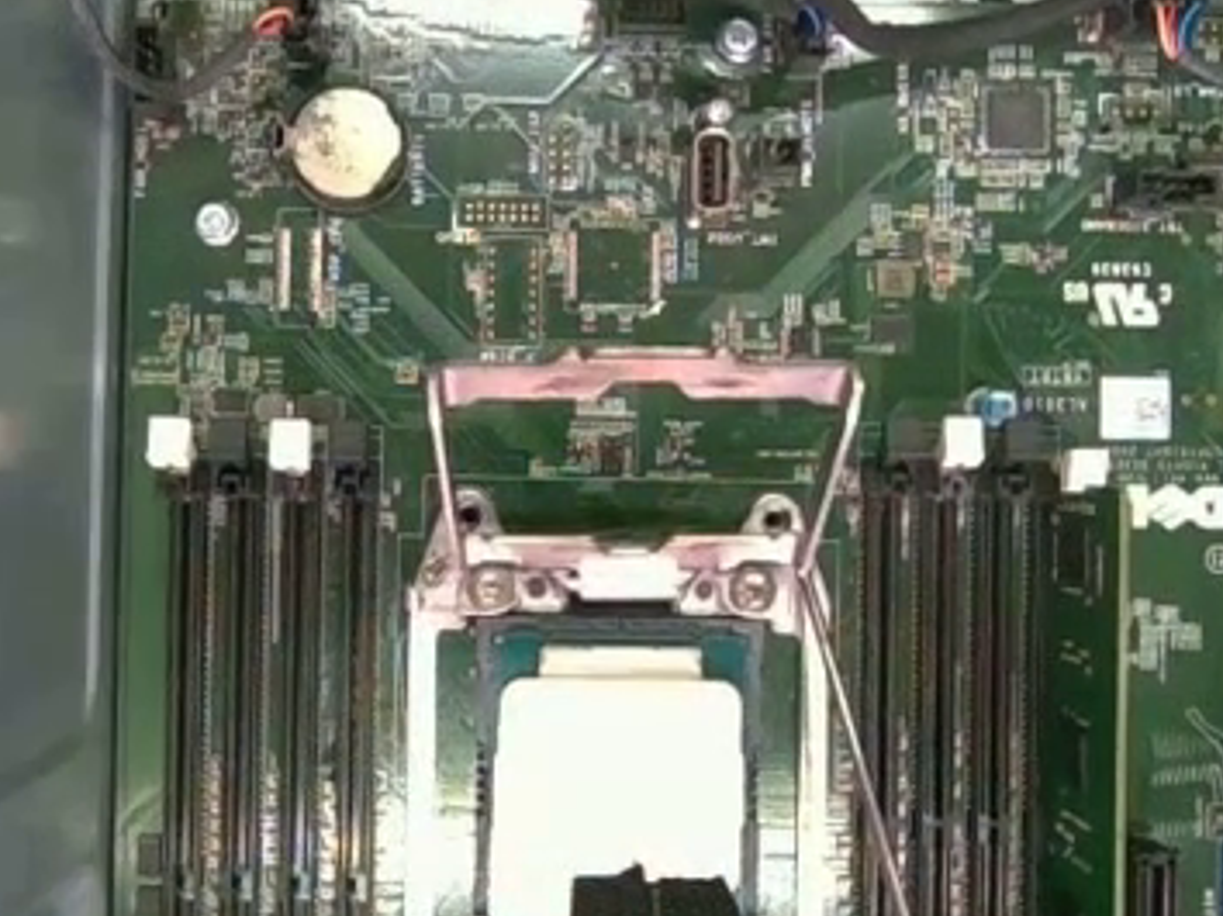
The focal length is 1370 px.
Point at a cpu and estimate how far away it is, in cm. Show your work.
Pixel: (613, 786)
Endpoints: (492, 791), (744, 791)
Apparent size = 744 − 492 = 252 px
Real size ≈ 4.4 cm
Depth = focal length × real size / apparent size = 1370 × 4.4 / 252 = 23.9 cm
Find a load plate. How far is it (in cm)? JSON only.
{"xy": [613, 575], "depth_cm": 24.3}
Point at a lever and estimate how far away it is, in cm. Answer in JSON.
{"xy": [872, 810], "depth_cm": 24.7}
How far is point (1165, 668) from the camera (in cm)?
25.1
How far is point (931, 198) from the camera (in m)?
0.25
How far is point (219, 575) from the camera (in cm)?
24.6
